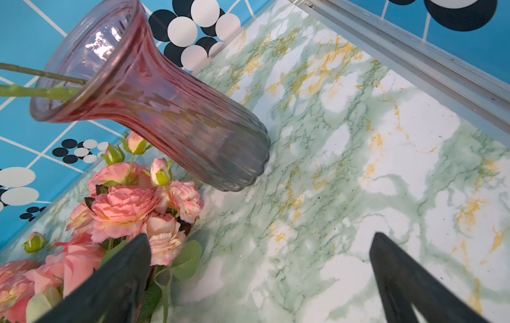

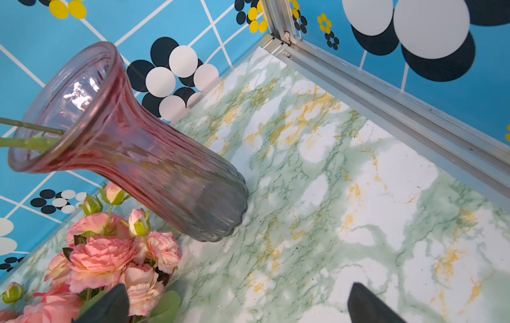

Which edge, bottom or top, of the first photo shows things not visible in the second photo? Bottom.
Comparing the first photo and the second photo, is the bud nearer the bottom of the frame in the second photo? Yes.
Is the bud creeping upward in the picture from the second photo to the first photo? Yes.
